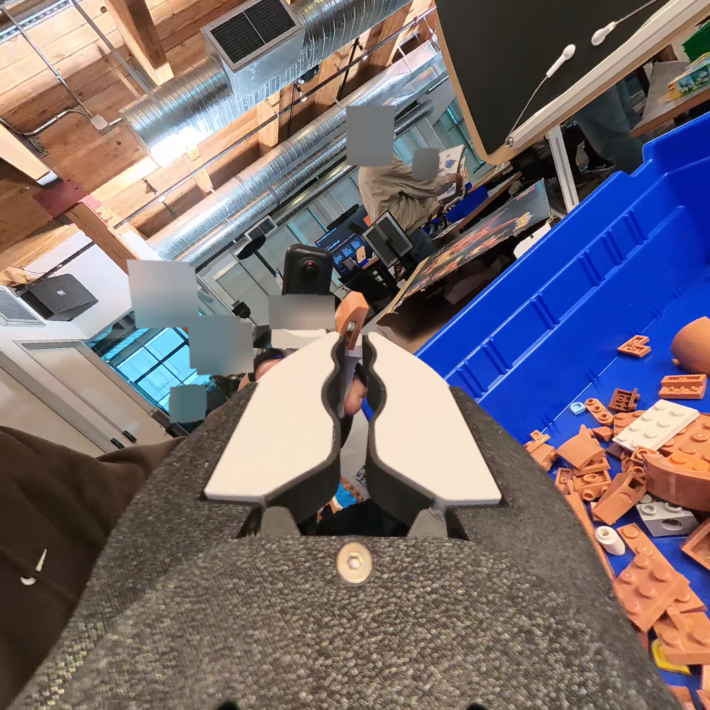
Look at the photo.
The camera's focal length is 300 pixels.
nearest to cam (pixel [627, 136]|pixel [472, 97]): Pixel [472, 97].
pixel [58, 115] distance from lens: 7.9ft.
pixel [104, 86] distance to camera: 8.3ft.
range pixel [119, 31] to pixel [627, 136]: 11.8ft.
